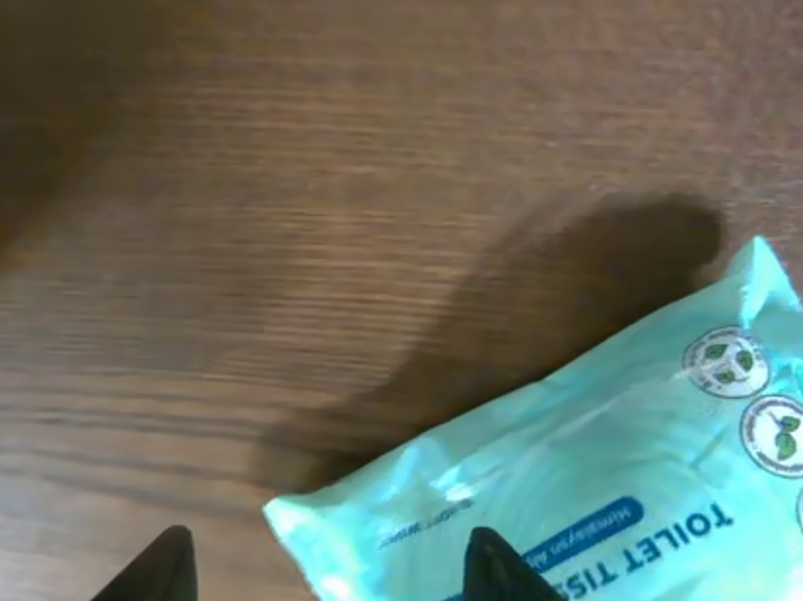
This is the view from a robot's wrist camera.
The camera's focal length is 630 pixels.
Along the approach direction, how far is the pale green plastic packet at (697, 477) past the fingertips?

Approximately 0.8in.

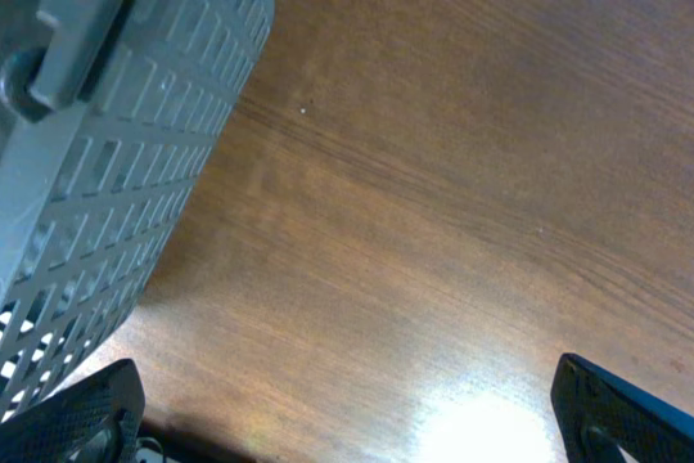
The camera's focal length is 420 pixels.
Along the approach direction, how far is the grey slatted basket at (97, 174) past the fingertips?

Approximately 4.1in.

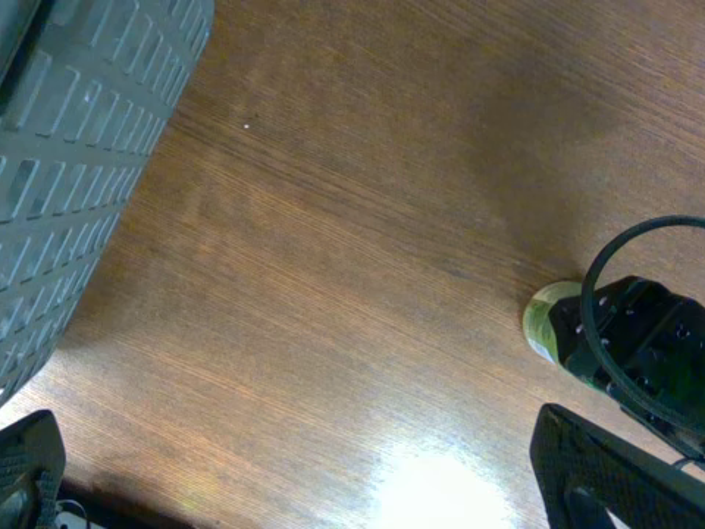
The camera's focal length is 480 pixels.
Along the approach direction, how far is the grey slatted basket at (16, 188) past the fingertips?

Approximately 4.1in.

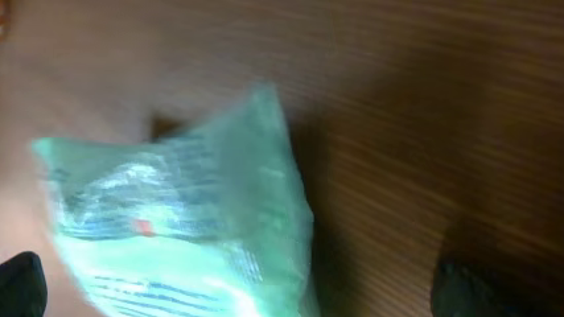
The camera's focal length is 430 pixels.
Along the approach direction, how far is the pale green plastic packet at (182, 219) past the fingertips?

Approximately 1.3in.

